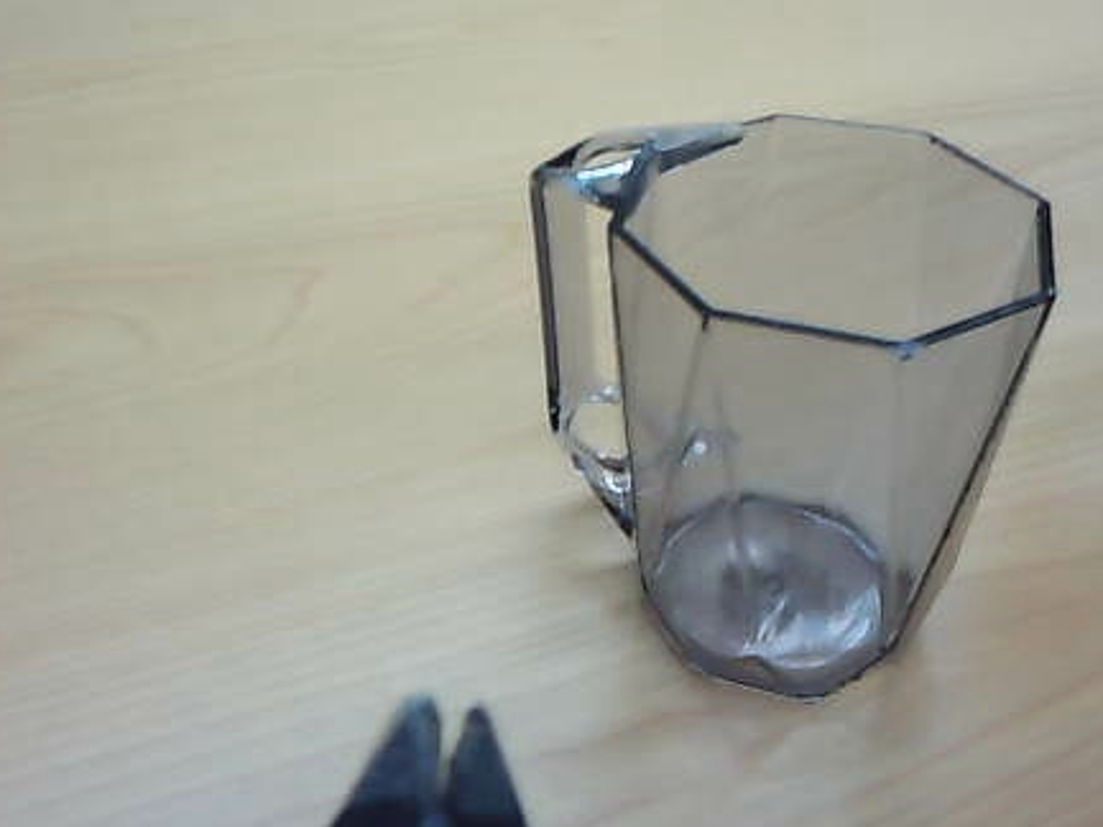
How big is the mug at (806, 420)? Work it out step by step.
Real size ≈ 12.1 cm
Edges: (783, 115), (828, 690)
Apparent size = √((828 - 783)² + (690 - 115)²) = 577 px
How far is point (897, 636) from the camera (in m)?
0.246
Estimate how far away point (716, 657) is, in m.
0.244
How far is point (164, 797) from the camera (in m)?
0.231
